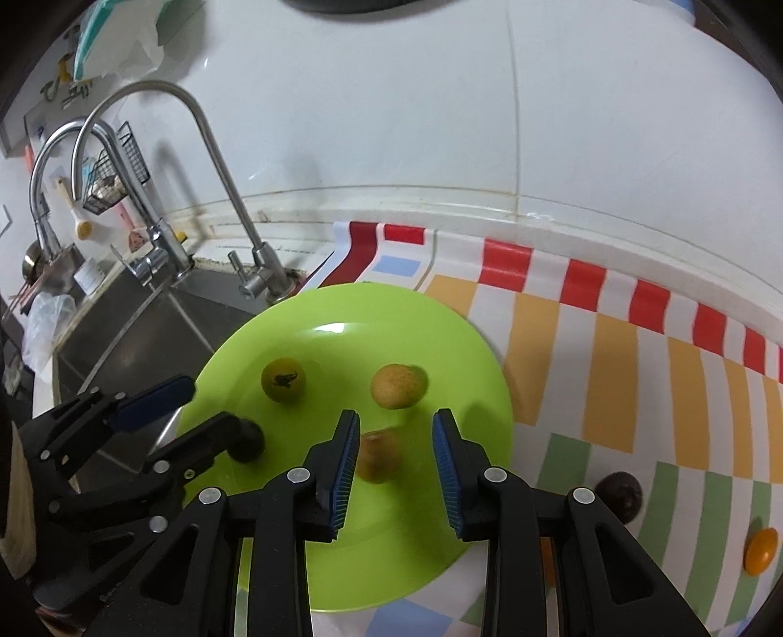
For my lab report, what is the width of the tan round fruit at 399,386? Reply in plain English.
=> The width across the tan round fruit at 399,386 works out to 3.4 cm.
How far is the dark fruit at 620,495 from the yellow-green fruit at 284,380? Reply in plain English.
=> The Euclidean distance from the dark fruit at 620,495 to the yellow-green fruit at 284,380 measures 19.8 cm.
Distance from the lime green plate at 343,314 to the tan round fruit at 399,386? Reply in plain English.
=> A straight line from the tan round fruit at 399,386 to the lime green plate would be 8.6 cm long.
